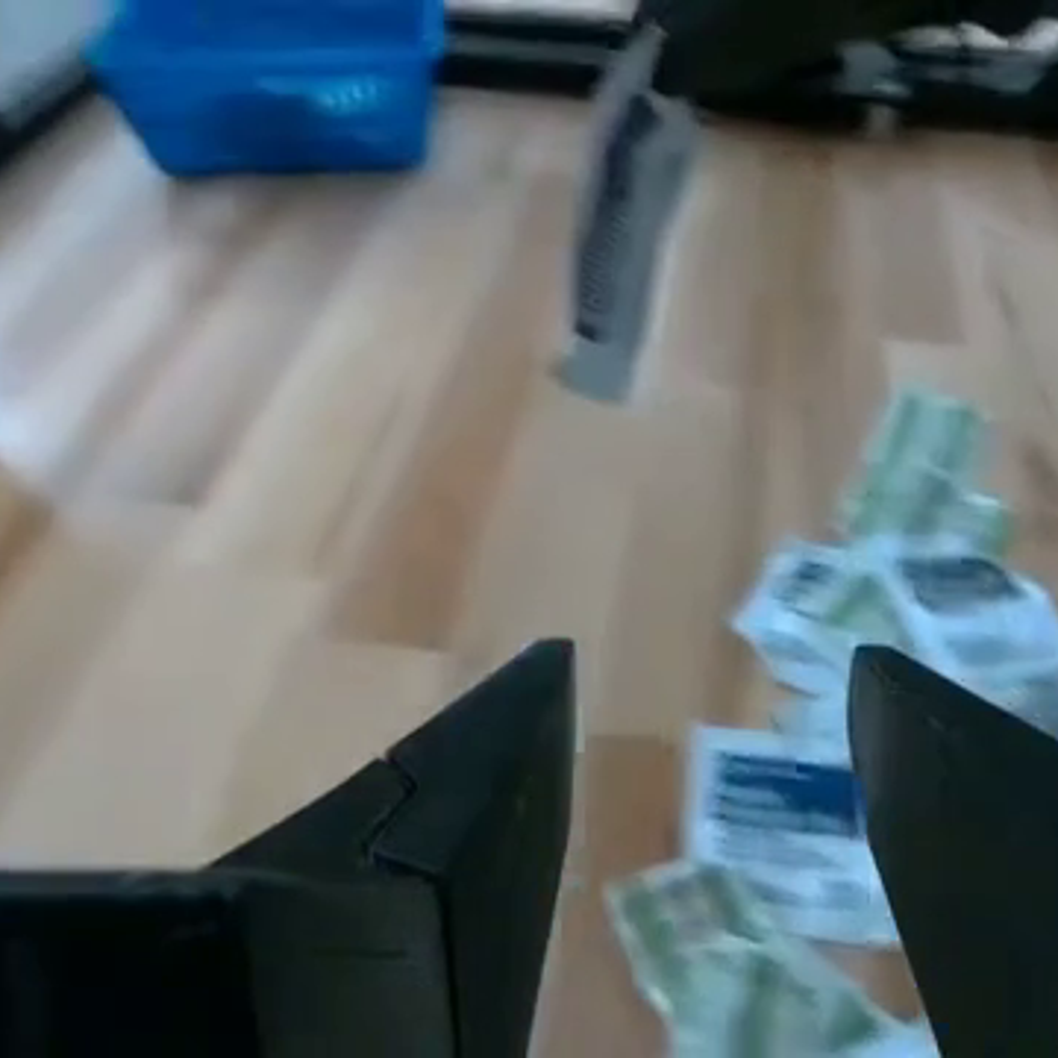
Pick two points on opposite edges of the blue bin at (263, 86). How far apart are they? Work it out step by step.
Physical size ≈ 14.3 cm
Edge pixels: (104, 88), (430, 88)
Apparent size = 430 - 104 = 326 px
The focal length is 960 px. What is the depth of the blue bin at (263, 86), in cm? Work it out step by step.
Distance = focal length × physical size / apparent size = 960 × 14.3 / 326 = 42.1 cm
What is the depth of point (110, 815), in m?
0.23
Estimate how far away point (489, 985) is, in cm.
6.8
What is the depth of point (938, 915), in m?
0.08
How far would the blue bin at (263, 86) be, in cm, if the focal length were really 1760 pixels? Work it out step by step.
Distance = focal length × physical size / apparent size = 1760 × 14.3 / 326 = 77.2 cm
